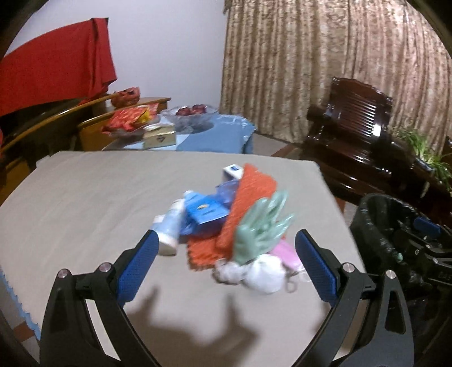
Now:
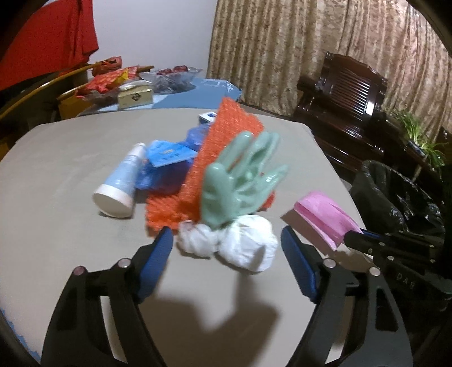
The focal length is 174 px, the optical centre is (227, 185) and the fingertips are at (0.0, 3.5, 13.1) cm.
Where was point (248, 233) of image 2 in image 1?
[265, 267]
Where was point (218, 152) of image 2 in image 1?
[243, 212]
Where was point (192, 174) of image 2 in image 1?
[226, 228]
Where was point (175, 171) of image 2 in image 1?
[211, 223]
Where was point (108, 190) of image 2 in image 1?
[161, 237]
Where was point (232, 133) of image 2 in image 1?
[253, 196]
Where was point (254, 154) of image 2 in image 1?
[269, 212]
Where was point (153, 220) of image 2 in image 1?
[196, 258]
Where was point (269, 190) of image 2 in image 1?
[280, 235]
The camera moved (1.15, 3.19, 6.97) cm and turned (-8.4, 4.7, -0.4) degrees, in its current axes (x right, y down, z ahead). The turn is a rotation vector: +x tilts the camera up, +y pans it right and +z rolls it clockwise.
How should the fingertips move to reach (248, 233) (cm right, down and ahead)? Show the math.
In image 1: (265, 267)
Lens distortion: too large to triangulate
Depth: about 14.4 cm
Right of the camera = (x - centre x) * depth / focal length = (248 - 227) * 14.4 / 174 = 1.7 cm
Down from the camera = (y - centre y) * depth / focal length = (233 - 185) * 14.4 / 174 = 4.0 cm
From the fingertips = (right, down, depth) - fingertips = (1.7, 4.0, 14.4) - (0.0, 3.5, 13.1) = (1.7, 0.5, 1.3) cm
Would the fingertips close on that exact spot? maybe
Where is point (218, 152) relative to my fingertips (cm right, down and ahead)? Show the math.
In image 1: (243, 212)
Lens distortion: small
Without the rotation = (243, 212) rotated by (8.4, -4.7, 0.4) degrees = (228, 186)
Shift in y = 186 - 152 = 34 px
Pixels from centre = 186 - 185 = 1 px
Depth = (focal length * move down - pixels from centre * move ahead) / shift = (174 * 3.19 - 1 * 6.97) / 34 = (555.06 - 6.97) / 34 = 548.09 / 34 = 16.1 cm
Right of the camera = (x - centre x) * depth / focal length = (218 - 227) * 16.1 / 174 = -0.8 cm
Down from the camera = (y - centre y) * depth / focal length = (152 - 185) * 16.1 / 174 = -3.1 cm
From the fingertips = (right, down, depth) - fingertips = (-0.8, -3.1, 16.1) - (0.0, 3.5, 13.1) = (-0.8, -6.6, 3.0) cm
Would the fingertips close on that exact spot? no
